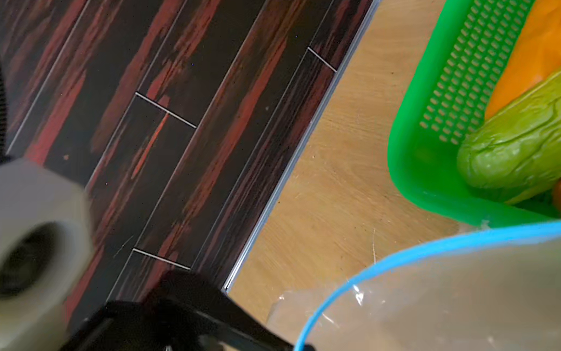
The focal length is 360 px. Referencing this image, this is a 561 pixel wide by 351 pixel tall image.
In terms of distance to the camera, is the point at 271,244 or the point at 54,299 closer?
the point at 54,299

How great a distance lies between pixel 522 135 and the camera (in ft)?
0.745

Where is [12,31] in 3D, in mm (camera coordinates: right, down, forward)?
(-376, -190, 507)

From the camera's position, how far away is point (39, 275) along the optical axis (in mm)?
89

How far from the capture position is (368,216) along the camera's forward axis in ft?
1.451

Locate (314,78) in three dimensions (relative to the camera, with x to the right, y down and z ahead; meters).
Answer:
(0.069, -0.179, 0.709)

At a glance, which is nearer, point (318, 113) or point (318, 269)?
point (318, 269)

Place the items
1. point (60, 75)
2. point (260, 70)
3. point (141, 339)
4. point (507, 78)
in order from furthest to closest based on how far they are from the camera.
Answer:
point (260, 70), point (60, 75), point (507, 78), point (141, 339)

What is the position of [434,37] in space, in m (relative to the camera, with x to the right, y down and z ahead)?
(0.140, -0.117, 0.322)

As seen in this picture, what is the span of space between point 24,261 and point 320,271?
41.3cm

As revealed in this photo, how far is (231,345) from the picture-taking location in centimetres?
15.4

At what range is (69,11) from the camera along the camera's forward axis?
52.7cm

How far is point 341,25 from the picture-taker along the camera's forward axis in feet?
2.300

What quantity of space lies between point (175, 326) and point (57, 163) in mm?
528

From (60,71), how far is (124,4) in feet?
0.439

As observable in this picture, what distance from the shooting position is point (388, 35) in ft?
1.822

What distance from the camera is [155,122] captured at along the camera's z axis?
2.020ft

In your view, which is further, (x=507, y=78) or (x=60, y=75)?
(x=60, y=75)

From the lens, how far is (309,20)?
67.3 centimetres

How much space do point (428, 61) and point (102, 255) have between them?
0.588 metres

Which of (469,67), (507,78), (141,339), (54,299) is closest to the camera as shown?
(54,299)

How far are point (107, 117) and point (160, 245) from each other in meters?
0.234

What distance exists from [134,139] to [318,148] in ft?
1.008
